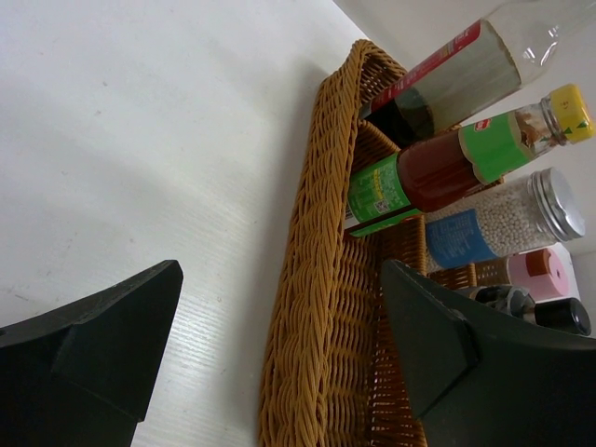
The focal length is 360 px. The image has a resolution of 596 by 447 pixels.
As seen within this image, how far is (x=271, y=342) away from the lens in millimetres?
246

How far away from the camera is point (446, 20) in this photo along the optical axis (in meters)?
0.51

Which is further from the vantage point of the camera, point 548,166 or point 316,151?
point 548,166

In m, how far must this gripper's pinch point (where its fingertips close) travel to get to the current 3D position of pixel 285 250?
0.14

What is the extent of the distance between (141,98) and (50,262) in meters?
0.13

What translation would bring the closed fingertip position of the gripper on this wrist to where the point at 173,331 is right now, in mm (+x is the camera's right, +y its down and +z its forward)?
(-66, 46, 68)

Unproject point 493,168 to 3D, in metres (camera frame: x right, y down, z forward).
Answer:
(0.127, -0.038, 0.226)

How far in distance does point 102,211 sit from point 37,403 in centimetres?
16.7

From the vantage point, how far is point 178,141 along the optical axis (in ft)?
0.86

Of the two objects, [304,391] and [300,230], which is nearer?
[304,391]

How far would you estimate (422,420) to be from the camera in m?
0.10

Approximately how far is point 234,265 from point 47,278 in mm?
112

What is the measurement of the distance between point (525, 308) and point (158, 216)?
0.26 meters

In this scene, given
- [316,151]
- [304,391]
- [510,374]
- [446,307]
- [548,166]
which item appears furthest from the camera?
[548,166]

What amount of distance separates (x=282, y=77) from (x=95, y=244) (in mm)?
245

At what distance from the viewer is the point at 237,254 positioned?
0.26 m

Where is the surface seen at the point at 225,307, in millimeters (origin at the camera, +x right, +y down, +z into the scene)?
(-44, 53, 244)

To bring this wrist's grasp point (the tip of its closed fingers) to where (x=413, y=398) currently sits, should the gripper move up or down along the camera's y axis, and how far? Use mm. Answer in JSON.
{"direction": "down", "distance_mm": 36}

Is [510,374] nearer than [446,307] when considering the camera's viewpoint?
Yes

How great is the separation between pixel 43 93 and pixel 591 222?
0.95 meters

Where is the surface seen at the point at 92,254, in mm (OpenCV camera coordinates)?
(-112, 15, 204)

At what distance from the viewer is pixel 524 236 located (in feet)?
0.91

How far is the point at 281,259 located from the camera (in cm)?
28.6

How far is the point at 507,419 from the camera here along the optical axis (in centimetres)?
6.6

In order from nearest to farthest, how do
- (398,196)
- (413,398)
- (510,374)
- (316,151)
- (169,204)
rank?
(510,374) < (413,398) < (169,204) < (398,196) < (316,151)

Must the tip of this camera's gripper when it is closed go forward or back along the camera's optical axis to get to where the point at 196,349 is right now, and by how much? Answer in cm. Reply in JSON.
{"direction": "forward", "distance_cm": 7.4}

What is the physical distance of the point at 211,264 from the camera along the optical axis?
9.75 inches
